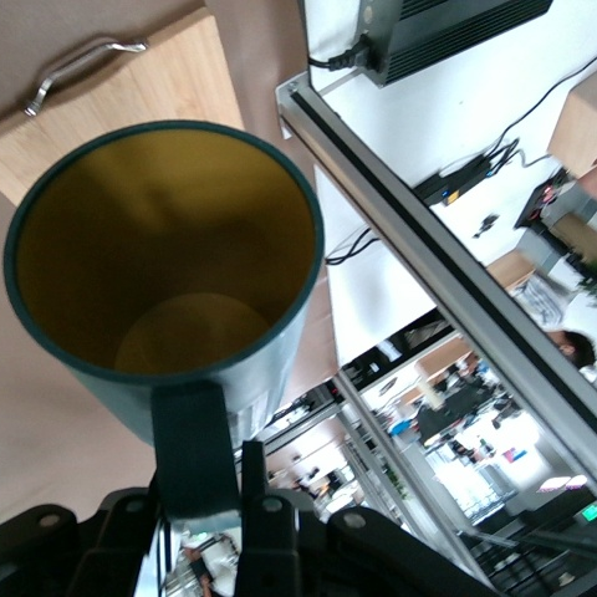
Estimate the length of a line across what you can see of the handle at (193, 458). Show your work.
Actual span ≈ 1.7 cm
Endpoints: (157, 464), (232, 453)
Apparent span = sqrt((232 - 157)^2 + (464 - 453)^2) = 76 px
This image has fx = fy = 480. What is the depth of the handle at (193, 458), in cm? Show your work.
Distance from the camera = focal length * actual span / apparent span = 480 * 1.7 / 76 = 10.7 cm
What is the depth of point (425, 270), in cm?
42.0
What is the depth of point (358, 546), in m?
0.101
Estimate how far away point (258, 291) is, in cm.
19.7
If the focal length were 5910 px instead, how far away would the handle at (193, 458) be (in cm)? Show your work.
Distance from the camera = focal length * actual span / apparent span = 5910 * 1.7 / 76 = 132.2 cm
